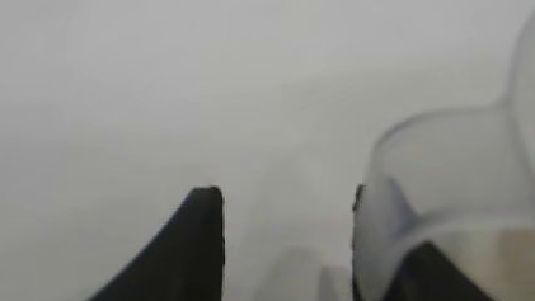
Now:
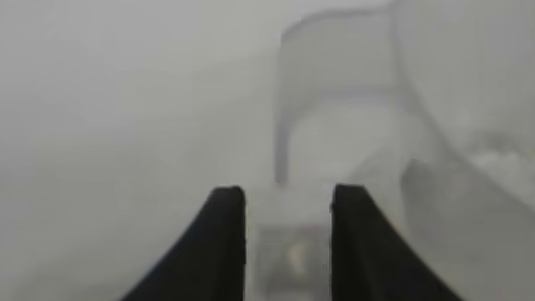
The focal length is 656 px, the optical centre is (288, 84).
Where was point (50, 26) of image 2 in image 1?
[133, 36]
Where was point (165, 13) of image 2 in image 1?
[247, 41]
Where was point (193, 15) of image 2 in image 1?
[274, 48]
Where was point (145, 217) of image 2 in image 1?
hidden
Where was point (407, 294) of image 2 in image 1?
on the gripper
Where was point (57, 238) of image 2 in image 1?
[111, 255]
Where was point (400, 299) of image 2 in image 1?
on the gripper
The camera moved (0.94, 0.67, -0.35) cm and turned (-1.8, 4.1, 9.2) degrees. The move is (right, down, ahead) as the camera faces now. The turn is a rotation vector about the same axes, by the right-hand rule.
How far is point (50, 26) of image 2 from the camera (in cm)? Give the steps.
Match in image 1: (133, 36)
Lens distortion: small
Without the rotation = (133, 36) rotated by (1.8, -4.1, -9.2) degrees = (75, 44)
Shift in x = 75 - 50 = 25 px
Pixels from centre = 75 - 288 = -213 px
Depth = (focal length * move right - pixels from centre * move ahead) / shift = (656 * 0.94 - (-213) * (-0.35)) / 25 = (616.64 - 74.55) / 25 = 542.09 / 25 = 21.7 cm
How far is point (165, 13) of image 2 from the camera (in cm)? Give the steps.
Match in image 1: (247, 41)
Lens distortion: small
Without the rotation = (247, 41) rotated by (1.8, -4.1, -9.2) degrees = (192, 31)
Shift in x = 192 - 165 = 27 px
Pixels from centre = 192 - 288 = -96 px
Depth = (focal length * move right - pixels from centre * move ahead) / shift = (656 * 0.94 - (-96) * (-0.35)) / 27 = (616.64 - 33.6) / 27 = 583.04 / 27 = 21.6 cm
